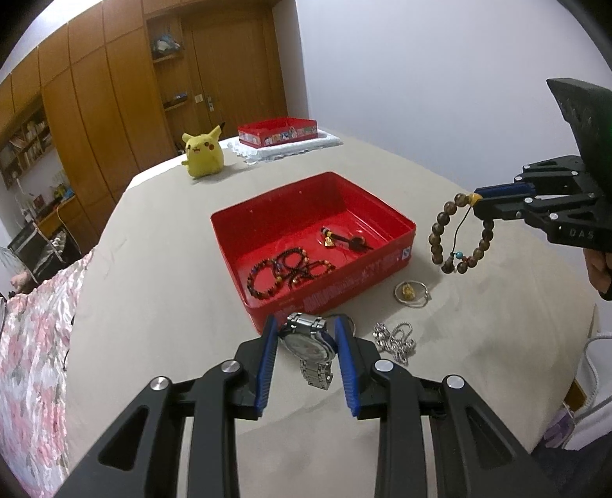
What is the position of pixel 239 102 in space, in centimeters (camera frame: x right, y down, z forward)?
(-75.5, -169.4, 231.4)

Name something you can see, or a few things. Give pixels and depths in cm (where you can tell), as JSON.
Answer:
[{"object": "table", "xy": [150, 290], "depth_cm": 36.0}, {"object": "silver wristwatch", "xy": [308, 343], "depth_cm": 10.9}, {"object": "silver chain", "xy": [396, 339]}, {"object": "gold pendant", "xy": [410, 294], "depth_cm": 30.0}, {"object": "small gold charm", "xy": [330, 241], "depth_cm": 39.7}, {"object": "brown bead bracelet", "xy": [461, 237]}]

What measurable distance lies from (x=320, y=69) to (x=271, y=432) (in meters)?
2.264

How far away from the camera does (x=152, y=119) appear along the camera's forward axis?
59.74 inches

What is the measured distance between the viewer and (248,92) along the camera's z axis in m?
2.287

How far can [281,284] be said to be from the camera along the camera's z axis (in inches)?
13.59

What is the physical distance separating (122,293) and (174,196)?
1.236ft

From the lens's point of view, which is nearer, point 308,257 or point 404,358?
point 404,358

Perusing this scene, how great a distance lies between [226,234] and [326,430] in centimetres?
34.6

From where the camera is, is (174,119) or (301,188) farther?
(174,119)

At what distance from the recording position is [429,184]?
54.1 cm

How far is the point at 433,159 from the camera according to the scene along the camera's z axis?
1129mm

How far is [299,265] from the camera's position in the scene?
1.215ft

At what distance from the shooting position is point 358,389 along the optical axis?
69 mm

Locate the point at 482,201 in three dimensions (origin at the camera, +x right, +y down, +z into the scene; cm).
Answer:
(13.8, -3.9, 14.8)

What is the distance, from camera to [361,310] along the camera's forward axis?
0.296 meters

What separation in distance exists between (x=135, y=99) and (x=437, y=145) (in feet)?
7.379

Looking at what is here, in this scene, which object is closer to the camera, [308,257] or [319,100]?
[308,257]
